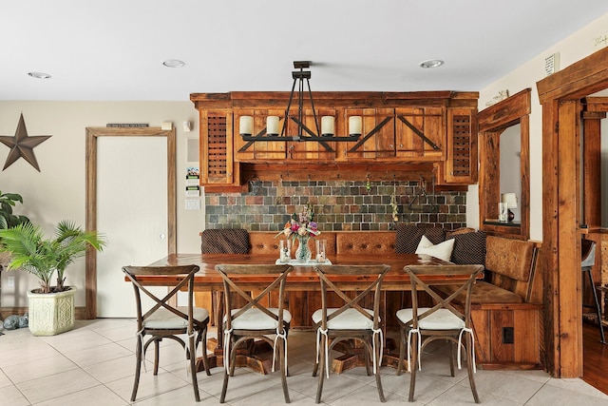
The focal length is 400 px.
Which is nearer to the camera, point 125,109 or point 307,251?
point 307,251

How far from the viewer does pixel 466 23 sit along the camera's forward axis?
265 cm

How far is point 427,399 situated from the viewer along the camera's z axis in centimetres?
259

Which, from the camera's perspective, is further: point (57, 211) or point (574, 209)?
point (57, 211)

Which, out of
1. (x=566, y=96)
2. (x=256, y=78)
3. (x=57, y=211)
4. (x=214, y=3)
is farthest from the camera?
(x=57, y=211)

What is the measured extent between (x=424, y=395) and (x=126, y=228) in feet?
11.7

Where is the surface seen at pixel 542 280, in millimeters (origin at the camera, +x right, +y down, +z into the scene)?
(1833, 598, 3086)

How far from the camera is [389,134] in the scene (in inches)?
169

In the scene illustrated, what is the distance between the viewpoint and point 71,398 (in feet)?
8.61

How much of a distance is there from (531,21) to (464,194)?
7.88 feet

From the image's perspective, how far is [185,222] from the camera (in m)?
4.63

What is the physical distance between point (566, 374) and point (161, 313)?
9.74 feet

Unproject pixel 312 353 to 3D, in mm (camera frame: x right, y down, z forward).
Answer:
(70, 1296, 3473)

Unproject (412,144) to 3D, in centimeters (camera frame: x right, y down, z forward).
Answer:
(117, -63, 431)

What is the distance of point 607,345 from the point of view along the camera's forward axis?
11.8 ft

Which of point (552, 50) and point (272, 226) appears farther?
point (272, 226)

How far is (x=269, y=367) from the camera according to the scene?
3018 mm

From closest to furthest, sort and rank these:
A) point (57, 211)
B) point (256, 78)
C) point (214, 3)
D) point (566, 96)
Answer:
point (214, 3)
point (566, 96)
point (256, 78)
point (57, 211)

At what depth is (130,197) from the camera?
15.2ft

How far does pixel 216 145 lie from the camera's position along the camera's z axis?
4.33 metres

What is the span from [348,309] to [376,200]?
2.11 metres

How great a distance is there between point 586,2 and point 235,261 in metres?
2.99

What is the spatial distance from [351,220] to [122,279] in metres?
2.72
